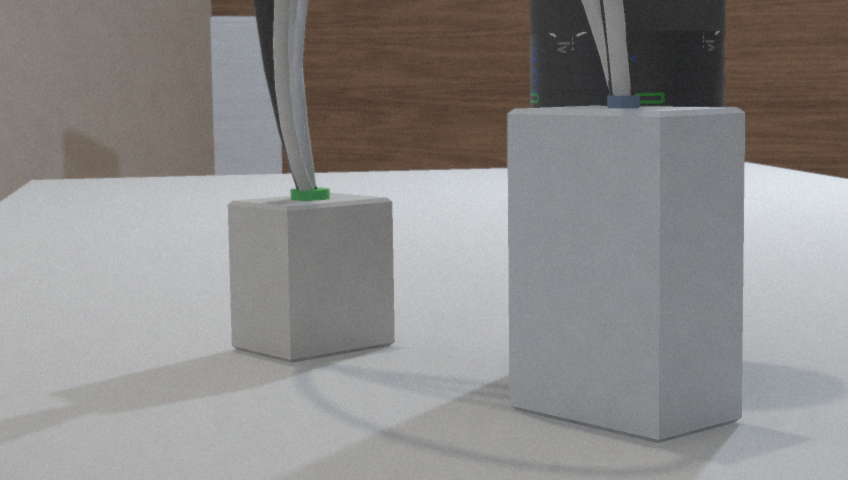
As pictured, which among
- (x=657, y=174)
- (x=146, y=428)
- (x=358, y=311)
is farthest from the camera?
(x=358, y=311)

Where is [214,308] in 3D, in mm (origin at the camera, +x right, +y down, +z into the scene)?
(-125, 41, 883)

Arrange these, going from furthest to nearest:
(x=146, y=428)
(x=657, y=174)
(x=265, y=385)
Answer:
(x=265, y=385) > (x=146, y=428) > (x=657, y=174)

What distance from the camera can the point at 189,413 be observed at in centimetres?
61.4

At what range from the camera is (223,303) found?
2.958 ft

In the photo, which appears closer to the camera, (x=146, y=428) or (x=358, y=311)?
(x=146, y=428)

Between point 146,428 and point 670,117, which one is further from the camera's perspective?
point 146,428

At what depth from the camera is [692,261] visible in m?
0.557

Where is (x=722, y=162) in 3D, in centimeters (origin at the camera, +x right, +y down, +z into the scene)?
(11.4, -2.9, 56.4)

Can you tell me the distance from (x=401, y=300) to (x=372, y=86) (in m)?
3.211

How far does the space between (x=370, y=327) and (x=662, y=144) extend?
0.811 feet

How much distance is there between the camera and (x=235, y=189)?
1.759 meters

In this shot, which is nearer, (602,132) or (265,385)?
(602,132)

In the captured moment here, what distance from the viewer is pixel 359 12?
4.068 m

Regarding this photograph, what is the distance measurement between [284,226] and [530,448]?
0.683 feet

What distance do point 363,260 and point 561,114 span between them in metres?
0.193

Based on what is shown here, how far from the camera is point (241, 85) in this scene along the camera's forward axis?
3.016 m

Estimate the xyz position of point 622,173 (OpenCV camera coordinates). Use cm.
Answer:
(7.4, -2.5, 55.4)

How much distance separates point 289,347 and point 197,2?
3.565 meters

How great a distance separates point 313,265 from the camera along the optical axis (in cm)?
71.8

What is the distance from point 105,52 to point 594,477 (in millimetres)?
3390

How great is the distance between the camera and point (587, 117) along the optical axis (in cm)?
56.5

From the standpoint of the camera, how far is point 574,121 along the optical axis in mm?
570
